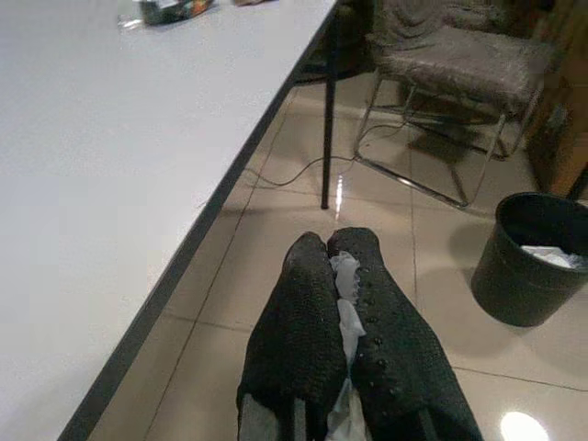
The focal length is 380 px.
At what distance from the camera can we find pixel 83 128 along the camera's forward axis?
281 millimetres

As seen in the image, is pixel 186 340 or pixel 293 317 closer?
pixel 293 317

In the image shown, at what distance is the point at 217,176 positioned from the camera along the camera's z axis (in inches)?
9.60

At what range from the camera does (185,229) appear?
0.212m

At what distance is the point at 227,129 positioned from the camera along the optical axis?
0.283m

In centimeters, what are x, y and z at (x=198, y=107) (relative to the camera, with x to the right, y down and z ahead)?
(-7.9, -9.1, 30.6)

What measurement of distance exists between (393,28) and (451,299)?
0.778 m

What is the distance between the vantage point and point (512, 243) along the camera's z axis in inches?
31.70

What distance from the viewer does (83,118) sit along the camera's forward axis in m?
0.292

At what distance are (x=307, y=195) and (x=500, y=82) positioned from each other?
63.7 centimetres

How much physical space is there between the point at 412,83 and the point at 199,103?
936mm

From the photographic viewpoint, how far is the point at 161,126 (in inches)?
11.20

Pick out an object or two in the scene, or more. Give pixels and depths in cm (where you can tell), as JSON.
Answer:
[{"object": "bin", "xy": [529, 261]}, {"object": "small white paper scrap", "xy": [345, 292], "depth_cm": 6.8}]

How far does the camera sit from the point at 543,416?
0.789 meters

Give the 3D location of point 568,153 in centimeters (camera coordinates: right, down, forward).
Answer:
(82.6, -19.6, 112.9)

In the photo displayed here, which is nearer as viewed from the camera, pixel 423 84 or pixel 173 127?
pixel 173 127

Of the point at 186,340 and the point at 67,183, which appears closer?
the point at 67,183

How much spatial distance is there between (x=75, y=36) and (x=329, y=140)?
69.8 cm
